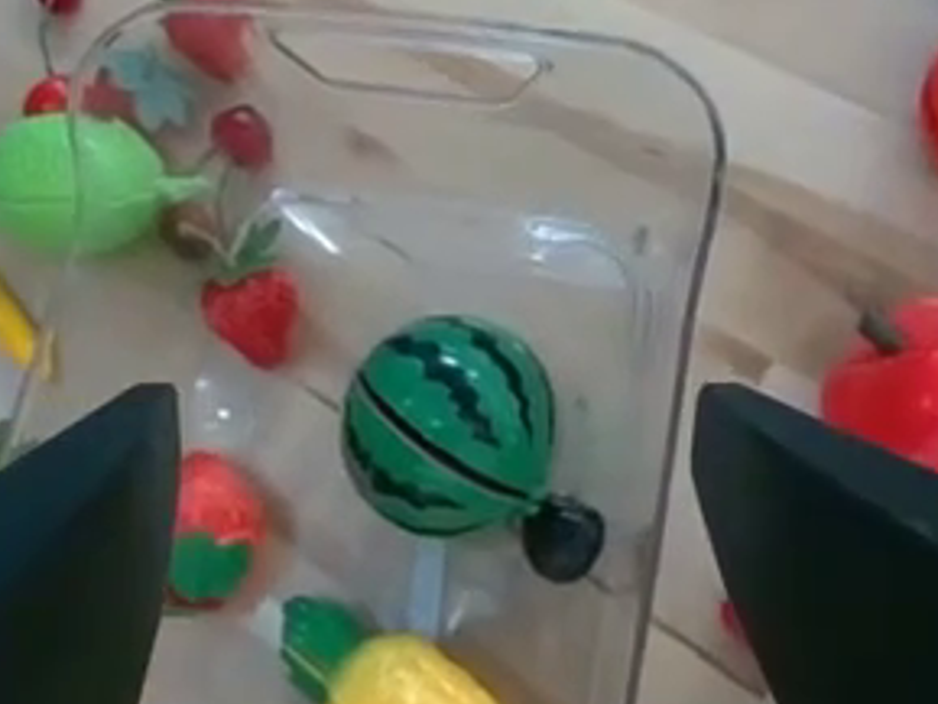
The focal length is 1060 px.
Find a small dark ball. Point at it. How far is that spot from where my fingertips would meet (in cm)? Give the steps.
Where the fingertips would meet: pixel (468, 431), depth ≈ 10.9 cm
Small dark ball: pixel (559, 530), depth ≈ 30.2 cm
Ahead = object depth - fingertip depth = 30.2 - 10.9 = 19.3 cm
Right of the fingertips ≈ 4.5 cm
Down from the fingertips ≈ 6.1 cm
Straight-line distance = √(ahead² + right² + down²) = √(19.3² + 4.5² + 6.1²) = 20.7 cm
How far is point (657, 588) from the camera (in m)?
0.311
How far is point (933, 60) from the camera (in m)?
0.343
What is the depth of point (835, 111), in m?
0.344
